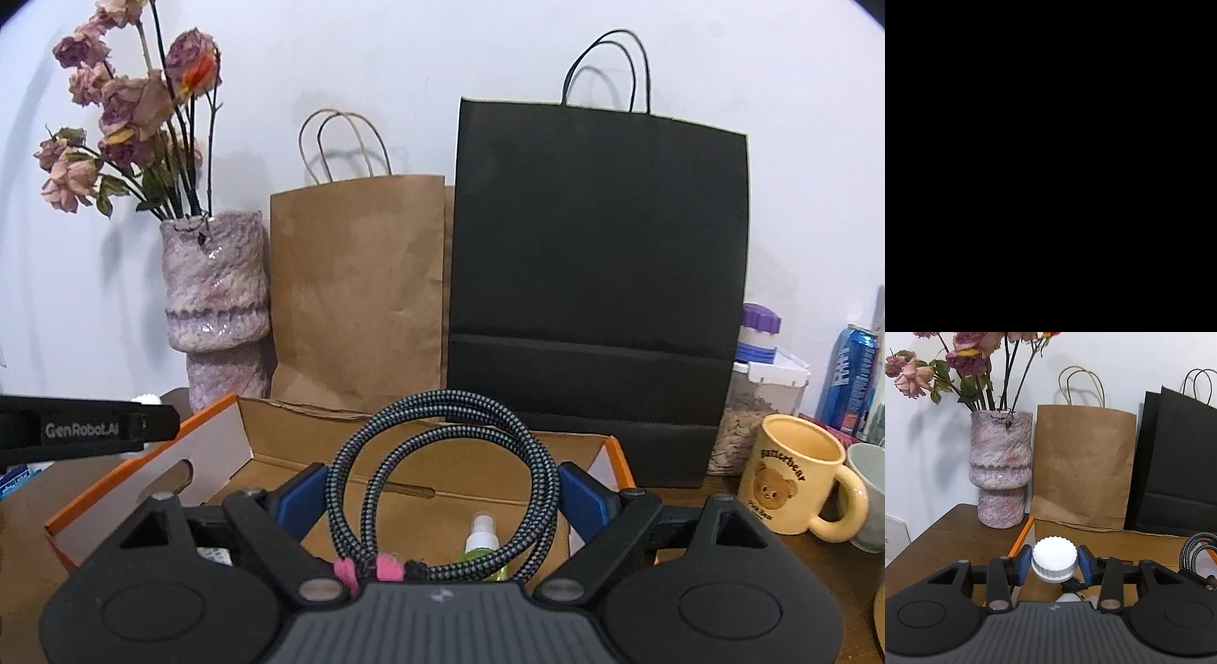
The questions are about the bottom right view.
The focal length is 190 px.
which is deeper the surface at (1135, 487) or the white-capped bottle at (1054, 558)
The surface at (1135, 487)
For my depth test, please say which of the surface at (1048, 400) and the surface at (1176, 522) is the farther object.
The surface at (1048, 400)
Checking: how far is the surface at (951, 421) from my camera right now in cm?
43.9 centimeters
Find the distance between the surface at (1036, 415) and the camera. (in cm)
40.0 centimeters
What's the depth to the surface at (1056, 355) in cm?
34.2 centimeters
